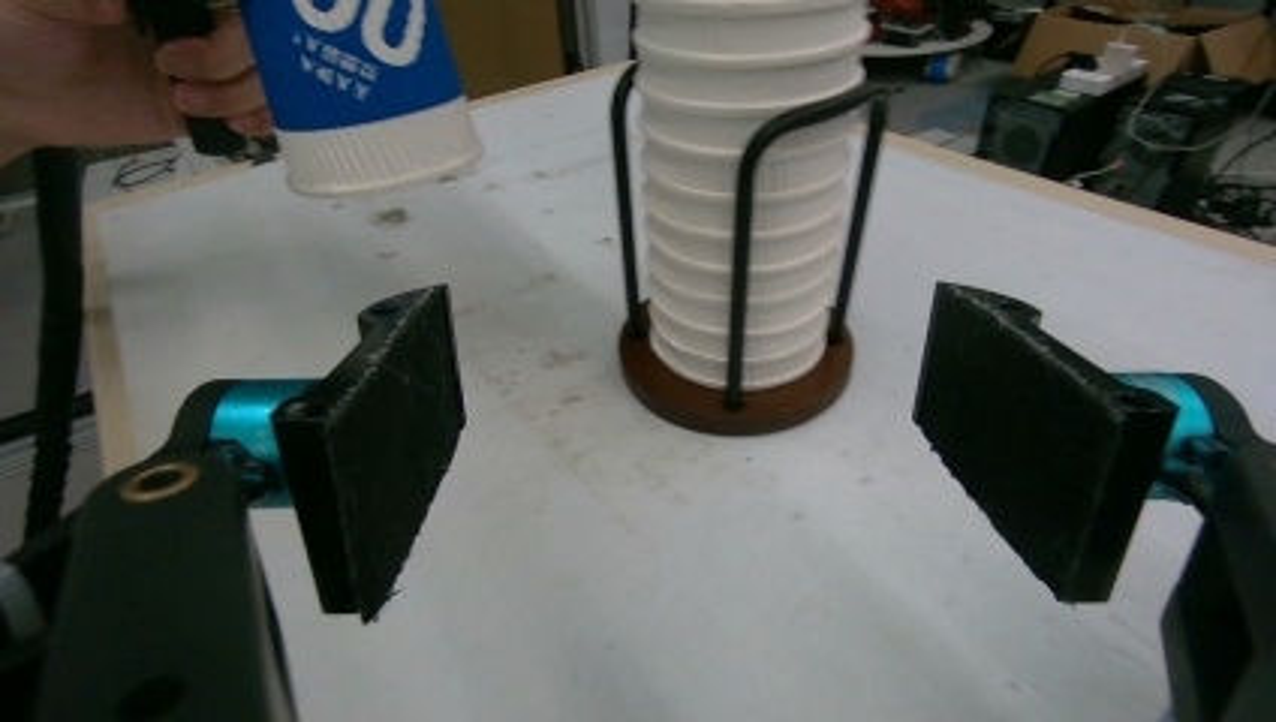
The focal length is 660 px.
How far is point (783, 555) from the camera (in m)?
0.221
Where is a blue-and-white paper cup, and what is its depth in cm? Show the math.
Position in the image: (374, 127)
Opposite edges: (271, 108), (451, 61)
Span in the image = sqrt((451 - 271)^2 + (108 - 61)^2) = 186 px
Real span: about 6.3 cm
Depth = focal length * real span / span in the image = 660 * 6.3 / 186 = 22.4 cm
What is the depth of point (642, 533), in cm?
23.2
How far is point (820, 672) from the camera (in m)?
0.190
